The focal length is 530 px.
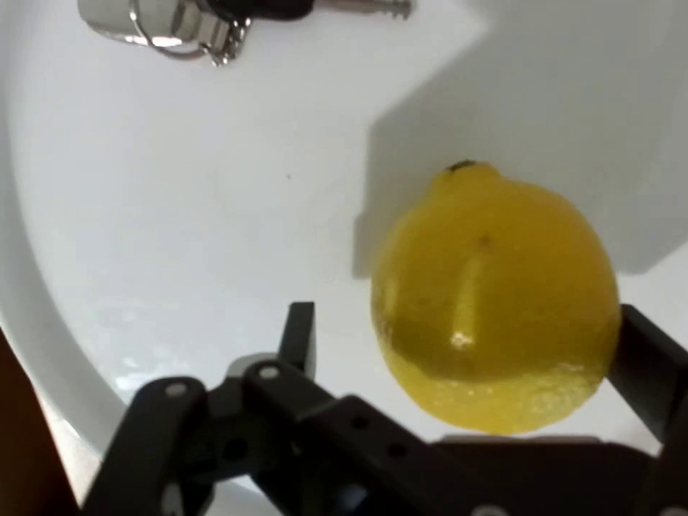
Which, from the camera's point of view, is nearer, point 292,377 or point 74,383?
point 292,377

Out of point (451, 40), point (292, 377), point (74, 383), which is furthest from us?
point (74, 383)

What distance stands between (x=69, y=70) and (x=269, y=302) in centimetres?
9.7

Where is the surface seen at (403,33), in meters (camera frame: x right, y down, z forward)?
(0.019, -0.070, 0.164)

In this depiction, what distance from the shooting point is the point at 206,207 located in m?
0.179

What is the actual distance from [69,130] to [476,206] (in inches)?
5.17

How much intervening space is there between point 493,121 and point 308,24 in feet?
0.218

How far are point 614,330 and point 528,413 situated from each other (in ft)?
0.100

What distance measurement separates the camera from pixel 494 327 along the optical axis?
0.419 feet

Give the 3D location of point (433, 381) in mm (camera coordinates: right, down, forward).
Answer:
(23, 32, 135)

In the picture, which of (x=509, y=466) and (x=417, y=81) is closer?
(x=509, y=466)

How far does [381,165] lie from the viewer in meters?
0.175

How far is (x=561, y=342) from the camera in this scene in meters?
0.127

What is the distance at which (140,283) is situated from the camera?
18.6 cm

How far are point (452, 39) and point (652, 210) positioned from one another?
0.090 metres

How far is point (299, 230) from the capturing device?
0.181 metres

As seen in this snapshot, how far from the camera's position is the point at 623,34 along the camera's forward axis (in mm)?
160

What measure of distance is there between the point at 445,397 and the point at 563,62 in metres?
0.111

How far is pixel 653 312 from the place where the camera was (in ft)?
0.609

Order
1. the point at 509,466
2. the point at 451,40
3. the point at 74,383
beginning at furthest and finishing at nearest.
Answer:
1. the point at 74,383
2. the point at 451,40
3. the point at 509,466

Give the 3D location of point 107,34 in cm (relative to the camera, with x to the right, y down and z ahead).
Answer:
(-7.0, -6.7, 16.1)

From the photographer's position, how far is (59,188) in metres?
0.178
